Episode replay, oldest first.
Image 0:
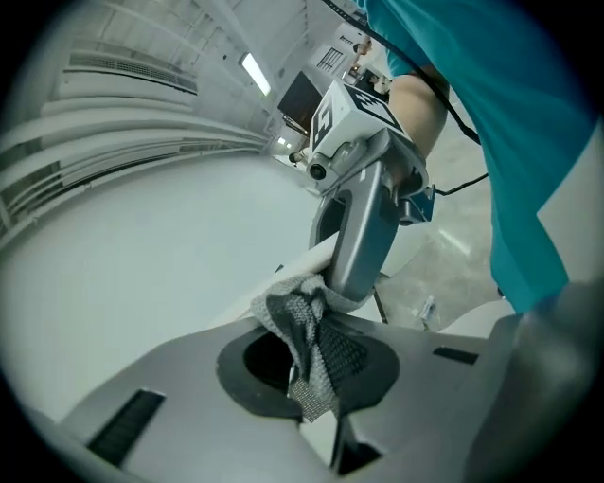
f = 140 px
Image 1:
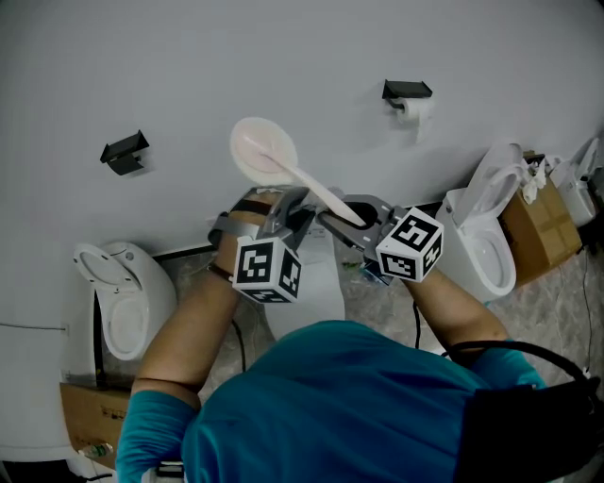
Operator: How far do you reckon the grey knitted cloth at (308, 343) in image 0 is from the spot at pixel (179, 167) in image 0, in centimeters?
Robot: 188.4 cm
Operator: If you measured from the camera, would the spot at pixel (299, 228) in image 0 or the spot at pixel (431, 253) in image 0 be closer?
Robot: the spot at pixel (431, 253) in image 0
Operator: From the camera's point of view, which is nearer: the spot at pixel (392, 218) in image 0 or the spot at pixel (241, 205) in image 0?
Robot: the spot at pixel (392, 218) in image 0
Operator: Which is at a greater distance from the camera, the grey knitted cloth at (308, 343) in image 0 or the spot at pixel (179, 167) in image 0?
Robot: the spot at pixel (179, 167) in image 0
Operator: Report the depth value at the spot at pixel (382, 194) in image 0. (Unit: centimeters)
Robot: 10.1 cm
